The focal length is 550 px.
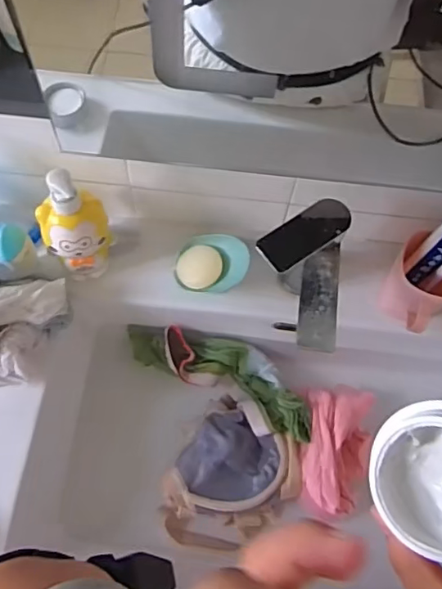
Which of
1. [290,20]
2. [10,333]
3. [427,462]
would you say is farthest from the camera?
[290,20]

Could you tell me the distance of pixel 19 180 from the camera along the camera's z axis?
2.436 feet

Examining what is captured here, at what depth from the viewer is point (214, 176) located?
75.7cm

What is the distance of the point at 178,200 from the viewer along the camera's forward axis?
75.3 centimetres

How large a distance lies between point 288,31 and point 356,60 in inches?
4.20

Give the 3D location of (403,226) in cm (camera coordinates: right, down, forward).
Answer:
(23.8, -9.0, 71.9)

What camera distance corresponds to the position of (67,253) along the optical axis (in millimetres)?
628

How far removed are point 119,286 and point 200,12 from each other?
1.298ft

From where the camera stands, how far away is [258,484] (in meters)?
0.696

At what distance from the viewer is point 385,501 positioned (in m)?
0.265

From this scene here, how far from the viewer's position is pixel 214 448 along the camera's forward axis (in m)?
0.708

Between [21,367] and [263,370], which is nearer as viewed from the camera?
[21,367]

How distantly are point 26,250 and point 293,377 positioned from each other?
45.1 centimetres

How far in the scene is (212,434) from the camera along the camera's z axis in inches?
28.15

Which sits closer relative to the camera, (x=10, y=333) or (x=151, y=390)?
(x=10, y=333)

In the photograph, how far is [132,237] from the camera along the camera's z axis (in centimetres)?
73.5

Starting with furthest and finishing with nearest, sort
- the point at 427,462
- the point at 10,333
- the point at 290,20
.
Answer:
the point at 290,20, the point at 10,333, the point at 427,462

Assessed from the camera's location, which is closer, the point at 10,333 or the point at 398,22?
the point at 10,333

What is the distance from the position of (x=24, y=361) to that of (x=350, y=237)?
1.473ft

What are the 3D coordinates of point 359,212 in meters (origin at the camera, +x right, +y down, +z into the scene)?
(0.184, -0.110, 0.730)

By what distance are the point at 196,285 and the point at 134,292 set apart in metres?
0.113

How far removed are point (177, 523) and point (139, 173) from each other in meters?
0.443

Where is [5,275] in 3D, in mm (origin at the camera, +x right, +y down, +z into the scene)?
(-255, -23, 637)
